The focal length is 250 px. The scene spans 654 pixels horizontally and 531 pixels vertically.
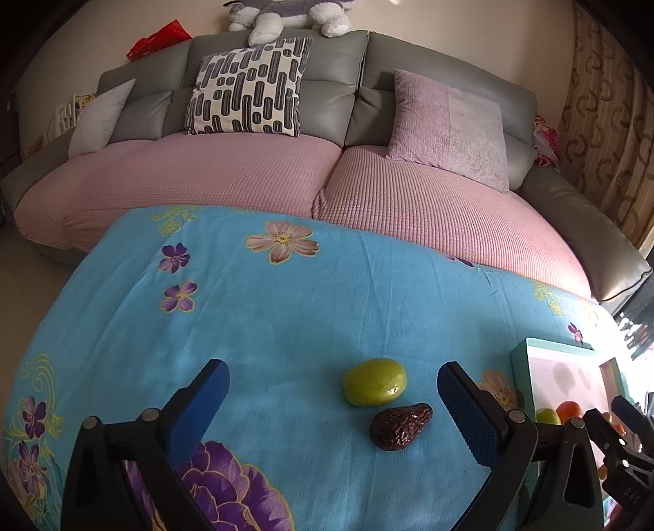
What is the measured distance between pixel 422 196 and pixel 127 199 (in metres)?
0.621

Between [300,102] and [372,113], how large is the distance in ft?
0.804

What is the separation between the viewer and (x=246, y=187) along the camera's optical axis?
40.7cm

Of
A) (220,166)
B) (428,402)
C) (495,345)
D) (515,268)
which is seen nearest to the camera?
(428,402)

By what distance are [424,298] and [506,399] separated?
0.150 meters

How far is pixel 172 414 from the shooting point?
2.49 inches

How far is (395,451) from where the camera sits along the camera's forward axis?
161 mm

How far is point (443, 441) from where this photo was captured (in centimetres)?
16.7

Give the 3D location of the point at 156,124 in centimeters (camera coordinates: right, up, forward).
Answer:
(-74.9, 70.2, 70.2)

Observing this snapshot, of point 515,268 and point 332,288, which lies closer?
point 332,288

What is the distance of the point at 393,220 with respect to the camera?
398mm

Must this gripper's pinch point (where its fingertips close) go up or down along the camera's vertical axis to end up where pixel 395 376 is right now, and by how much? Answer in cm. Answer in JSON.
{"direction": "down", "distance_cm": 3.2}

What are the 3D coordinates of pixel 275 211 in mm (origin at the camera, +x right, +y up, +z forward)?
(-92, 127, 395)

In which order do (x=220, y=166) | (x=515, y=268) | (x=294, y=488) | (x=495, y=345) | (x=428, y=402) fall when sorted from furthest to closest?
(x=220, y=166) > (x=515, y=268) > (x=495, y=345) > (x=428, y=402) > (x=294, y=488)

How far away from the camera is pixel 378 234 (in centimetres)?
34.1

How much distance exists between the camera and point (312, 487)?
13.4 centimetres

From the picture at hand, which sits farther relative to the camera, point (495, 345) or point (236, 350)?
point (495, 345)

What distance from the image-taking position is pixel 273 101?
0.567 metres

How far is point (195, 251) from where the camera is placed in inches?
10.44

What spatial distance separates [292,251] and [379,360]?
0.550 ft

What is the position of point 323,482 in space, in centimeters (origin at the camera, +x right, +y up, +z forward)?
(-0.5, -13.7, 13.8)

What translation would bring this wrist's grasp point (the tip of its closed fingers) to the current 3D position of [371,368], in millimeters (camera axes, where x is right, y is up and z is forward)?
(31, -25, 49)

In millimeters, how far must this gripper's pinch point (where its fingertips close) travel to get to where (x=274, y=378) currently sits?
84

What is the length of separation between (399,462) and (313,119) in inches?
34.85

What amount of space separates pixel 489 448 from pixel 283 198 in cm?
43.3

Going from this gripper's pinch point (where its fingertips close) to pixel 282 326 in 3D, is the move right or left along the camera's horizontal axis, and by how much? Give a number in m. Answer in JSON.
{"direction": "left", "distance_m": 0.044}

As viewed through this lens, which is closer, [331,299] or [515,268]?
[331,299]
